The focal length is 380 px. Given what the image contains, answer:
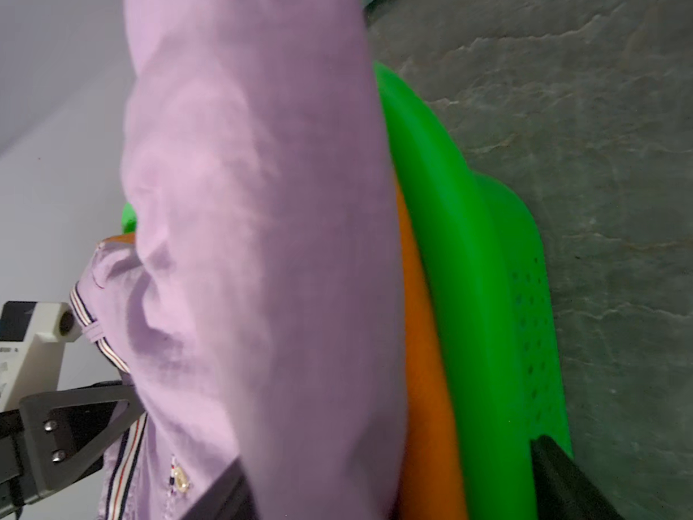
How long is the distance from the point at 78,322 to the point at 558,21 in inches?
15.21

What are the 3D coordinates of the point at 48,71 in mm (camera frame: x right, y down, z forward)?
(-414, -248, 587)

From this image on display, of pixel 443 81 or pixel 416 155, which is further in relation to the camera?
pixel 443 81

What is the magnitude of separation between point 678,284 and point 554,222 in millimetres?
45

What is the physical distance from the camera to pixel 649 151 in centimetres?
11.4

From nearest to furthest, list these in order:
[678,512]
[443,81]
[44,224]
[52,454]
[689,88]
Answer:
[689,88]
[678,512]
[443,81]
[52,454]
[44,224]

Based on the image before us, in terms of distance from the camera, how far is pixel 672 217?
11.2cm

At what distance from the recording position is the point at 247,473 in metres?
0.075

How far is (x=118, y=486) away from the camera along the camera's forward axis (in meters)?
0.334

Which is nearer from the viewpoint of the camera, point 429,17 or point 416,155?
point 416,155

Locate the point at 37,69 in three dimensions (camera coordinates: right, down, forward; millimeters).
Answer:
(-423, -248, 581)

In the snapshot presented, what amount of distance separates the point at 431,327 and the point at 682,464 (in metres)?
0.120

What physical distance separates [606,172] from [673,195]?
2.2 centimetres

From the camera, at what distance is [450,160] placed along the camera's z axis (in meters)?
0.080

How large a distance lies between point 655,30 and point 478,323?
0.111 metres

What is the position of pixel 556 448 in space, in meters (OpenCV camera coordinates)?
(0.047, 0.039, 0.080)

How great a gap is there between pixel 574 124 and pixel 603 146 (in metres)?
0.013

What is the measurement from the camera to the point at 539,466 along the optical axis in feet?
0.251

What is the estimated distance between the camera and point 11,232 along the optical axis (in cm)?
60.6

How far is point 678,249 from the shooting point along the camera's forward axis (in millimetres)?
112

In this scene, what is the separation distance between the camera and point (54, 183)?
61.8cm

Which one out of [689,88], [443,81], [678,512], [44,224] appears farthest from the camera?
[44,224]

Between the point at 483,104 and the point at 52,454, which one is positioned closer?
the point at 483,104
